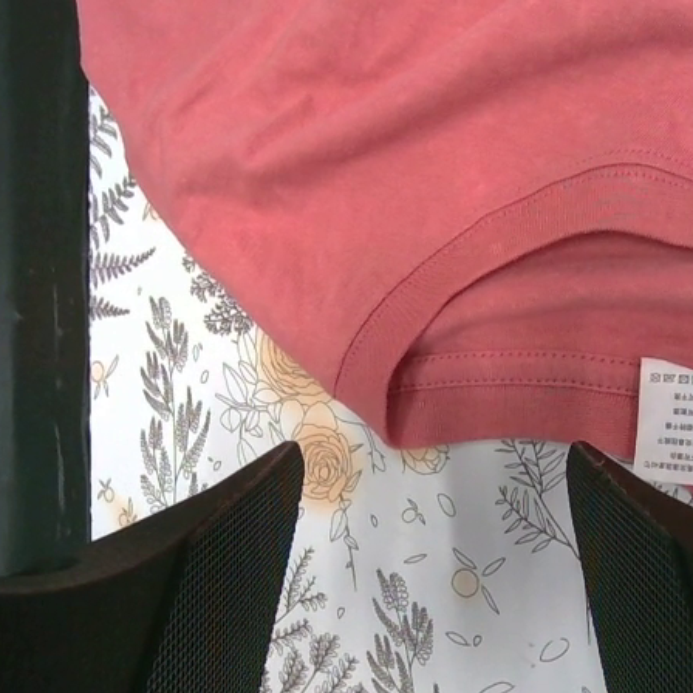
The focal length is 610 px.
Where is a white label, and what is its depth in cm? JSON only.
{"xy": [690, 409], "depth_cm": 16.9}
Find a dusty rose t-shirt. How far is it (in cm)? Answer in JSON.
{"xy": [474, 204], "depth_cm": 18.8}
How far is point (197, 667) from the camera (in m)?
0.09
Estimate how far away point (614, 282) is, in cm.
17.8
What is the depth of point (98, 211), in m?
0.26
